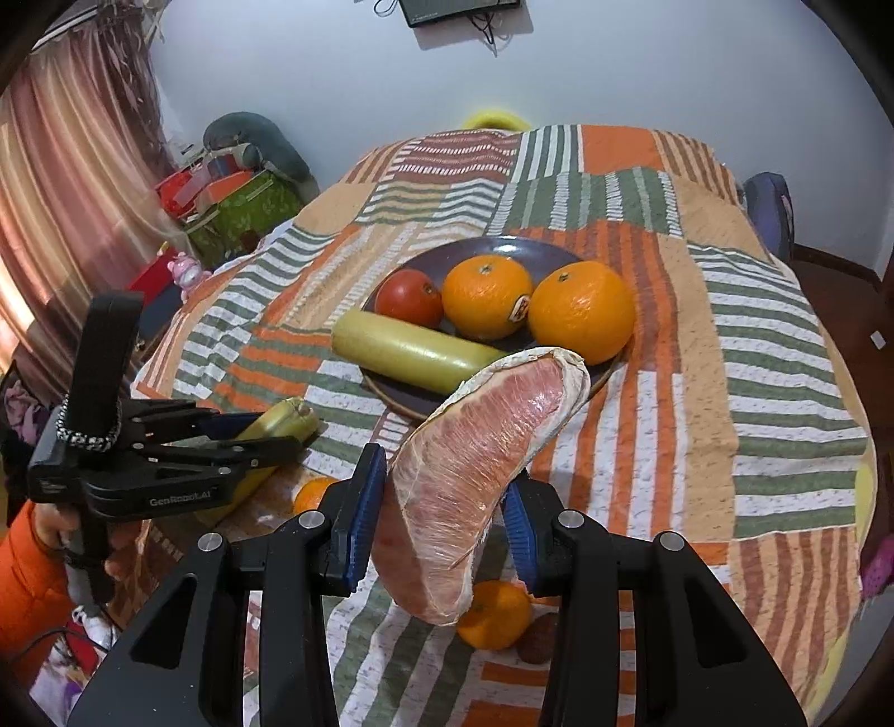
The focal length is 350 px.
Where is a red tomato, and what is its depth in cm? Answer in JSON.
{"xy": [408, 296], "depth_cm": 22.4}
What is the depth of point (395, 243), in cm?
36.8
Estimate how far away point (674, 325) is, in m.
0.200
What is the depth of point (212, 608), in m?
0.045
